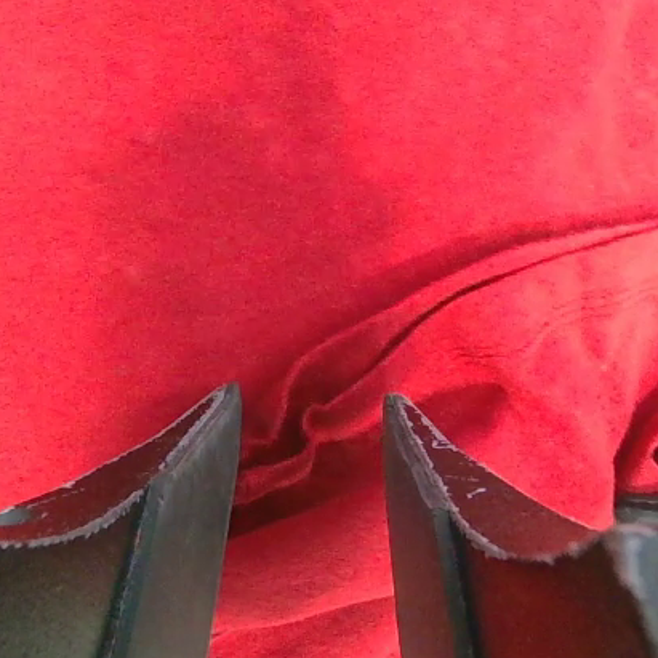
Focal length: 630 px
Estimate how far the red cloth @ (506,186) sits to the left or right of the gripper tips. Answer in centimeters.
Right: 5.0 centimeters.
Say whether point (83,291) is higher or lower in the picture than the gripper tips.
Higher.
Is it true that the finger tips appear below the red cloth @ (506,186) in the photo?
Yes.
